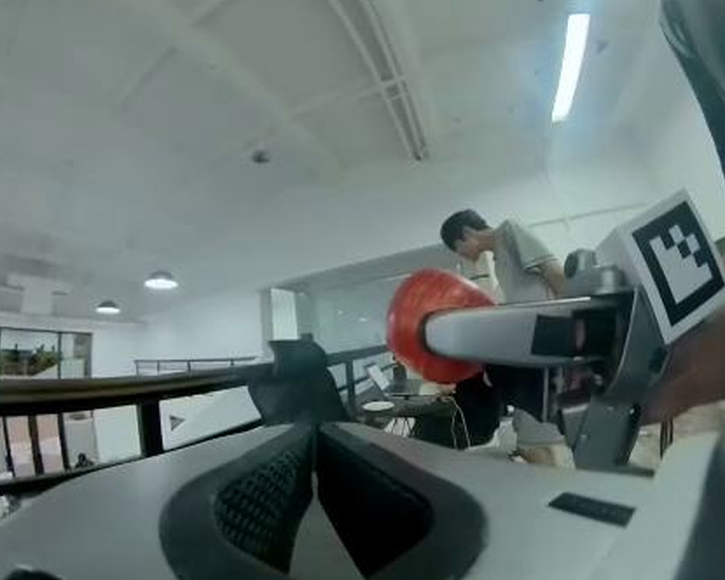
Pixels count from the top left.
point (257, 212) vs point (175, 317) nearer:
point (257, 212)
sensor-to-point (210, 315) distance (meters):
4.49
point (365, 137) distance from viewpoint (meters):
3.16
